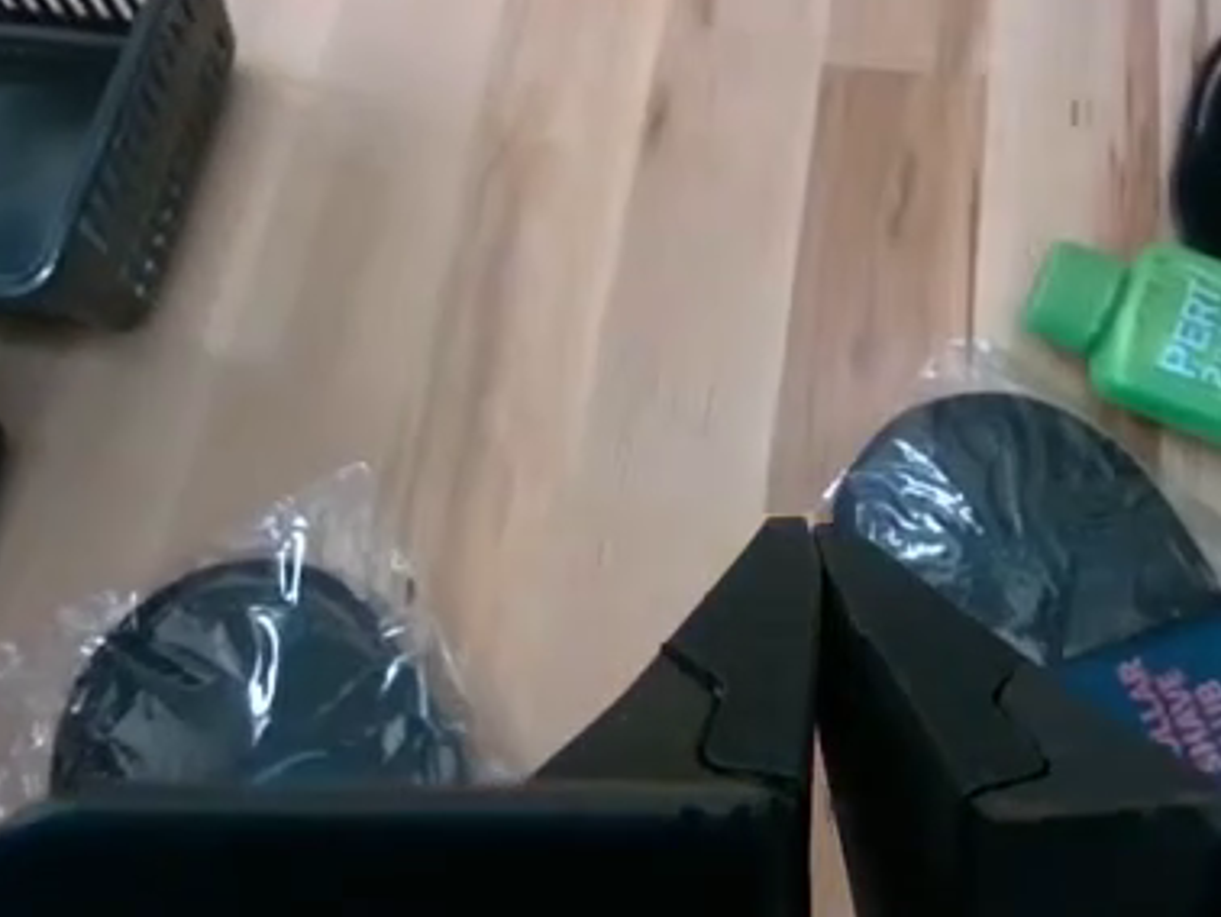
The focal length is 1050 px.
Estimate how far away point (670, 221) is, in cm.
26.3
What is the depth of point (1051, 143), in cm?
26.8
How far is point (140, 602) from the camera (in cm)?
23.3
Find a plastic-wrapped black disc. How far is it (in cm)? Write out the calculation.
Pixel: (256, 686)
Endpoints: (79, 677), (424, 668)
Size in pixels = √((424 − 79)² + (677 − 668)²) = 345 px
Actual size ≈ 7.4 cm
Depth = focal length × actual size / size in pixels = 1050 × 7.4 / 345 = 22.5 cm
